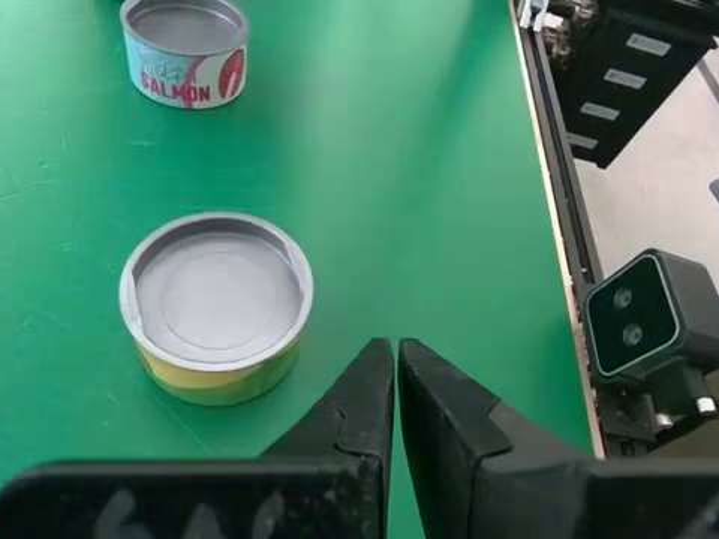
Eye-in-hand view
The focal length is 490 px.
So how far is the flat salmon tin at (x=184, y=48) from pixel (x=685, y=95)? Give it in inches. Format: JSON
Answer: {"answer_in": 91.4}
Depth reading at the flat salmon tin at (x=184, y=48)? Give it in inches. Format: JSON
Answer: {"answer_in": 9.9}
What is the distance between the camera and pixel (x=223, y=198)? Give it in inches. Format: JSON
Answer: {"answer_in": 9.0}
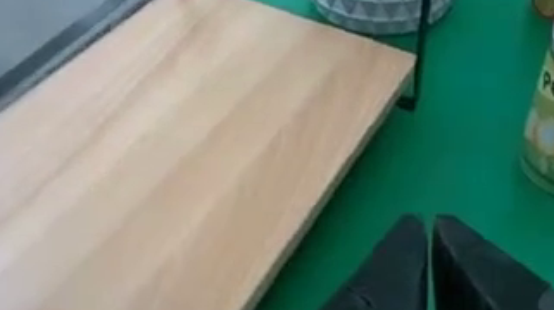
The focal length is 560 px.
So how far is the shelf board at (x=132, y=171) from pixel (x=199, y=162)? Give it in inches. Format: JSON
Answer: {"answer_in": 1.4}
Depth reading at pixel (x=135, y=123)? Give it in inches. Format: JSON
Answer: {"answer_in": 13.3}
What is the distance between the camera and pixel (x=318, y=169)? Give it in inches. Format: JSON
Answer: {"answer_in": 11.9}
